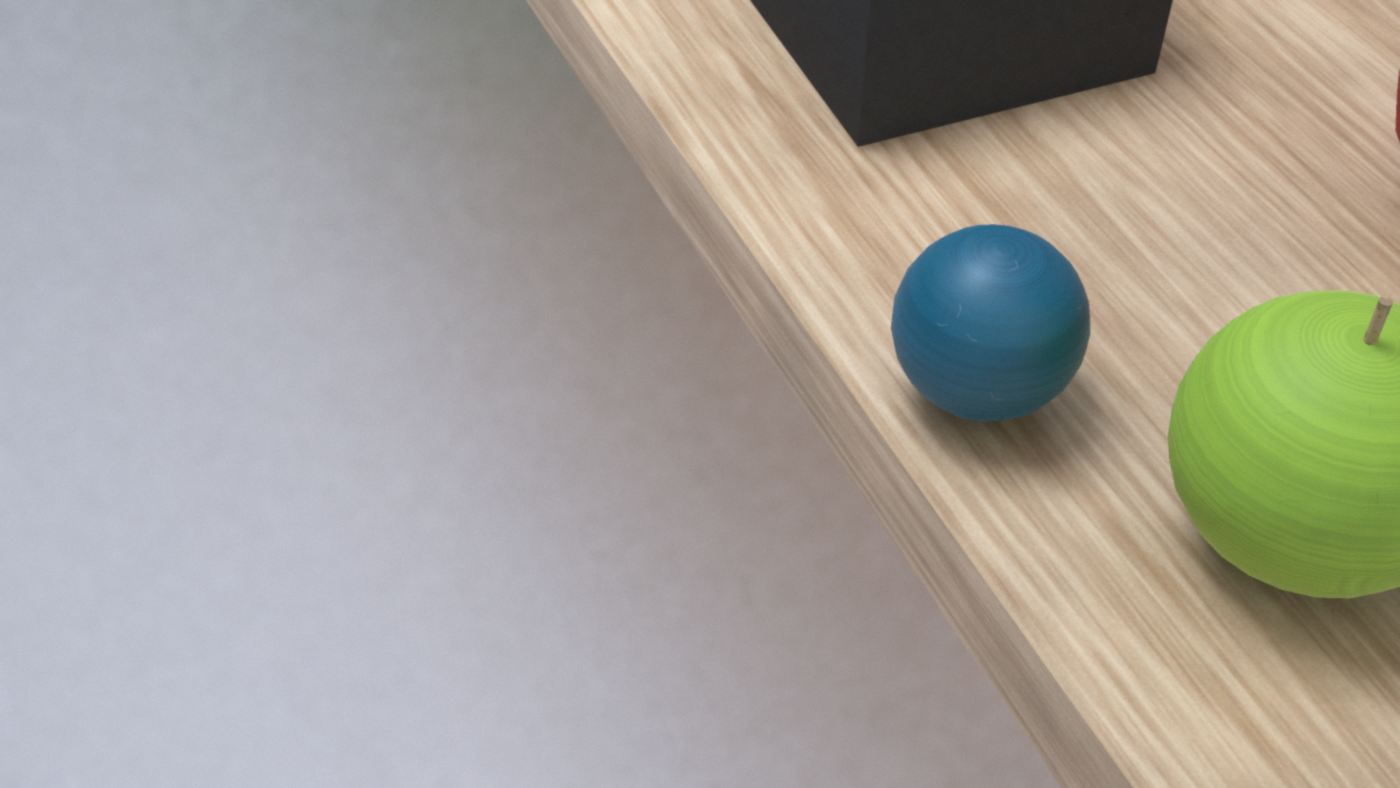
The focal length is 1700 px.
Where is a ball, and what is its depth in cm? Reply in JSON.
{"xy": [991, 322], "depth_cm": 34.9}
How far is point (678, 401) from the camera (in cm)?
123.4
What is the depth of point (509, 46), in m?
1.540
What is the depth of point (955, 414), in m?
0.368
